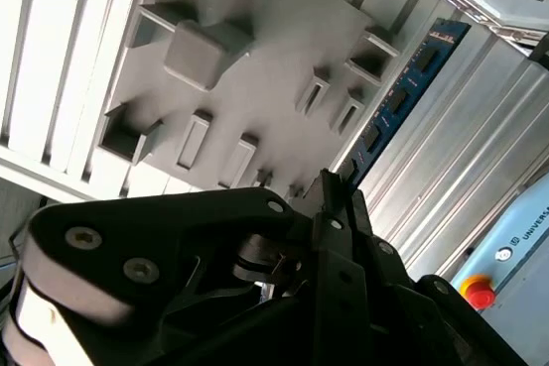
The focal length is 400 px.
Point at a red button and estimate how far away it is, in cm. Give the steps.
Position in the image: (480, 296)
Opposite edges: (472, 283), (487, 306)
Size in pixels = sqrt((487 - 472)**2 + (306 - 283)**2) = 27 px
True size ~ 3.0 cm
Depth = focal length * true size / size in pixels = 400 * 3.0 / 27 = 44.4 cm
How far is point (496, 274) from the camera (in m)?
0.420
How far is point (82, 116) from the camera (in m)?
0.370
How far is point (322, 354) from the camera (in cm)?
7.2
